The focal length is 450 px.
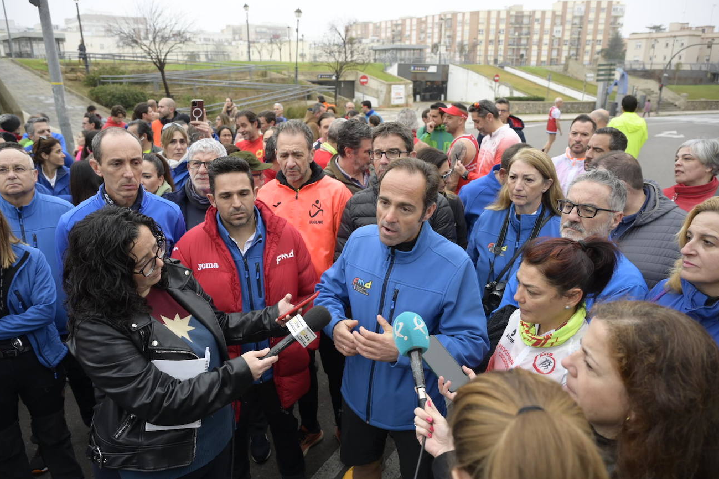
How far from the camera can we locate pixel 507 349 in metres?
2.53

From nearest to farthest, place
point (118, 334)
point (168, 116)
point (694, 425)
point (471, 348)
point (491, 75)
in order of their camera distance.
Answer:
point (694, 425) < point (118, 334) < point (471, 348) < point (168, 116) < point (491, 75)

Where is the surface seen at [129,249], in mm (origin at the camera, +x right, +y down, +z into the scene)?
(-1025, 43, 2007)

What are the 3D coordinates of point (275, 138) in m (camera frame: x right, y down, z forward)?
(-0.78, -0.94, 4.18)

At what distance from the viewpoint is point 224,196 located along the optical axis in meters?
2.94

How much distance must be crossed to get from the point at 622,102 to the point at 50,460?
8.98 meters

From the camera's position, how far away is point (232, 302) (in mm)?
2906

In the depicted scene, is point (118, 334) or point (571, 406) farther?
point (118, 334)

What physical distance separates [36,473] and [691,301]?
464 centimetres

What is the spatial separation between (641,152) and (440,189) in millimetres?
19206

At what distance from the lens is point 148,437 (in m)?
2.09

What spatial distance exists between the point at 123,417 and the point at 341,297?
1.33 m

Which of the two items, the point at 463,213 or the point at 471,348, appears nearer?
the point at 471,348

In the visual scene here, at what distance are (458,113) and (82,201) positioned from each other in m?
4.95

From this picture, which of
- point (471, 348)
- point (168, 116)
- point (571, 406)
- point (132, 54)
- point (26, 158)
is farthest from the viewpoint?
point (132, 54)

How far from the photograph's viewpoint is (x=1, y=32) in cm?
6782

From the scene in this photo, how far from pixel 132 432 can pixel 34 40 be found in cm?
5415

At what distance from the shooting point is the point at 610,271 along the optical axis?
2.39 metres

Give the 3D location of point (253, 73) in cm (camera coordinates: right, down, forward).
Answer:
(-803, -1263, 3418)

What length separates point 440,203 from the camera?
11.6 ft

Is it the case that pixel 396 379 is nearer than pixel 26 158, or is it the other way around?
pixel 396 379

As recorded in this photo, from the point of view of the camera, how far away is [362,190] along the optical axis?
3.80 meters

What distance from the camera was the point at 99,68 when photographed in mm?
27063
